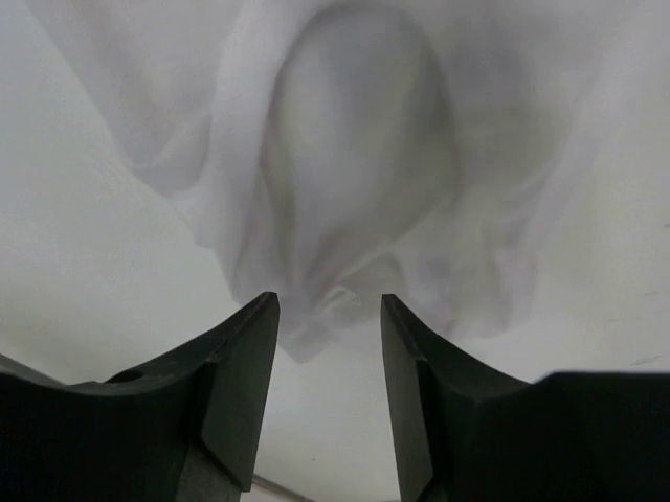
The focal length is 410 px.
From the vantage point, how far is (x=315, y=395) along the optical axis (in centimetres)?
27.3

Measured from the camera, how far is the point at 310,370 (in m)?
0.246

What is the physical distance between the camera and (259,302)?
0.420 ft

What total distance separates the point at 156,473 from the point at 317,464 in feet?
1.186

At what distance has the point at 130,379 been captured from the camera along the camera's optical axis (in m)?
0.072

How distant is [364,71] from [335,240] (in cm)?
6.8

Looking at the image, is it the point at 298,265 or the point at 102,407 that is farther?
the point at 298,265

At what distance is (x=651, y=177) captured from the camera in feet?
0.474

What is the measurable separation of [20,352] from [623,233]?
1.033ft

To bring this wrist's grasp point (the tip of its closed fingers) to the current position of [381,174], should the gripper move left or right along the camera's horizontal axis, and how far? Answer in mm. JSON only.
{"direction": "right", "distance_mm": 19}

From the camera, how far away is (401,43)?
11.2 cm

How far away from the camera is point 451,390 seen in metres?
0.061

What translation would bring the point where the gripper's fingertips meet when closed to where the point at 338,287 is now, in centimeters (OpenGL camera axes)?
(0.3, 0.1, -3.7)

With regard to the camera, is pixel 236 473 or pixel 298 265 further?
pixel 298 265

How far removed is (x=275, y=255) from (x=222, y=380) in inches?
3.53

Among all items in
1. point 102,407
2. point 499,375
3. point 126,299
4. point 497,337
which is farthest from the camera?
point 497,337

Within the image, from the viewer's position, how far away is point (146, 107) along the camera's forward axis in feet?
0.409

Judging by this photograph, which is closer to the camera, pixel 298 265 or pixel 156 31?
pixel 156 31

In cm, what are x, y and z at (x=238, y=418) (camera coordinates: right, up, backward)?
(-2.5, -4.1, -9.8)

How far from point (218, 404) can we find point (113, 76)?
98 millimetres

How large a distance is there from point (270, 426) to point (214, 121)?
0.256m

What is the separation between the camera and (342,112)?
0.126m

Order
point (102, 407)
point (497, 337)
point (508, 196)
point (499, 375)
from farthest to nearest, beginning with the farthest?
point (497, 337) → point (508, 196) → point (499, 375) → point (102, 407)

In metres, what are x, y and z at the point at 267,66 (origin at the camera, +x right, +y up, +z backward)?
(-0.022, 0.052, -0.116)

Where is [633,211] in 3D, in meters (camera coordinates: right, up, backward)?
(0.111, 0.014, -0.156)

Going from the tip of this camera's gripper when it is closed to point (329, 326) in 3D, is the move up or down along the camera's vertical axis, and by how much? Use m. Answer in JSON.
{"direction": "down", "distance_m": 0.021}

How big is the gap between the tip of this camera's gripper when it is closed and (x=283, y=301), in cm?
5.1
